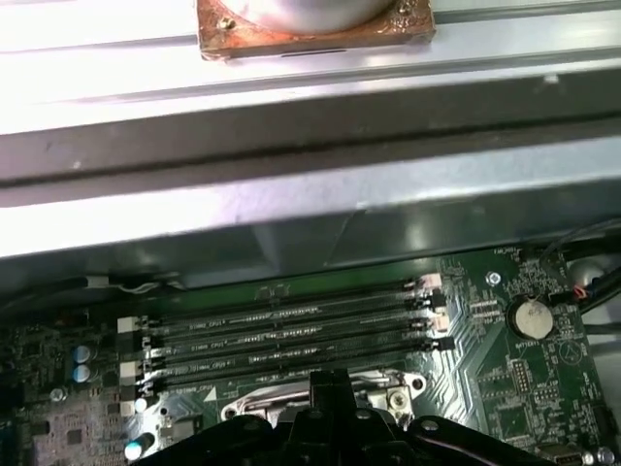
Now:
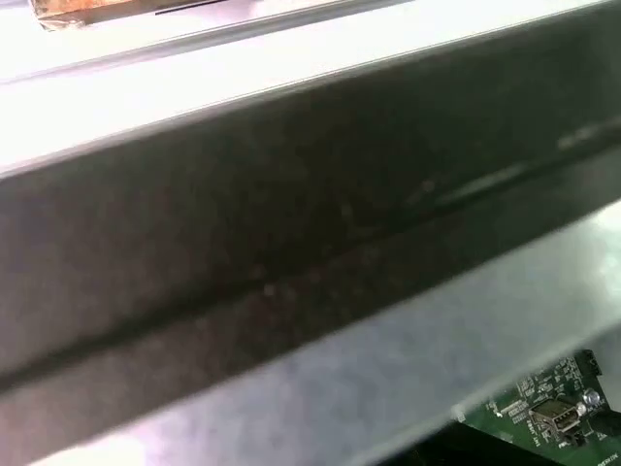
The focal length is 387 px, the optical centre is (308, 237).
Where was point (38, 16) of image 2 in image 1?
[201, 50]
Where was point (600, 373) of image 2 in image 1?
[619, 434]
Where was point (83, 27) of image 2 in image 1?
[229, 60]
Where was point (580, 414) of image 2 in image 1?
[586, 462]
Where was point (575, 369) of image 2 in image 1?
[593, 424]
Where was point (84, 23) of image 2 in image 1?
[230, 57]
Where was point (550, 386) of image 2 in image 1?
[562, 432]
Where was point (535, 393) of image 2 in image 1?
[544, 434]
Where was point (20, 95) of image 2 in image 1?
[175, 102]
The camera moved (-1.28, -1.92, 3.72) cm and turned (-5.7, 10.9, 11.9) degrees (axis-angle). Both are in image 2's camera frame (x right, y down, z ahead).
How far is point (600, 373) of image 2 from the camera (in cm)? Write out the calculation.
Same point in image 1: (619, 434)
Lens distortion: small
With the camera's turn undone = (619, 434) rotated by (5.7, -10.9, -11.9) degrees = (529, 317)
Parallax in x = 529 - 600 = -71 px
Pixels from centre = 529 - 308 = 221 px
Depth = (focal length * move right - pixels from centre * move ahead) / parallax = (387 * (-1.28) - 221 * 3.72) / (-71) = (-495.36 - 822.12) / (-71) = -1317.48 / (-71) = 18.6 cm
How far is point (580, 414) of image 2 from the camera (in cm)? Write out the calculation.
Same point in image 1: (586, 462)
Lens distortion: small
With the camera's turn undone = (586, 462) rotated by (5.7, -10.9, -11.9) degrees = (508, 347)
Parallax in x = 508 - 580 = -72 px
Pixels from centre = 508 - 308 = 200 px
Depth = (focal length * move right - pixels from centre * move ahead) / parallax = (387 * (-1.28) - 200 * 3.72) / (-72) = (-495.36 - 744) / (-72) = -1239.36 / (-72) = 17.2 cm
